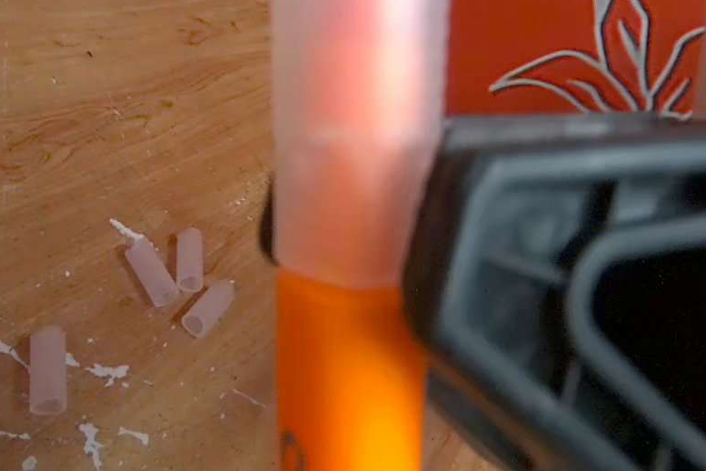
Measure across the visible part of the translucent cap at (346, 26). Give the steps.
Physical size ≈ 1.6 cm
Opposite edges: (273, 26), (447, 26)
Size in pixels = 447 - 273 = 174 px
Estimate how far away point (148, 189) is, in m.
0.396
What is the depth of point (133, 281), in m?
0.345
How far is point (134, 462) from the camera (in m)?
0.282
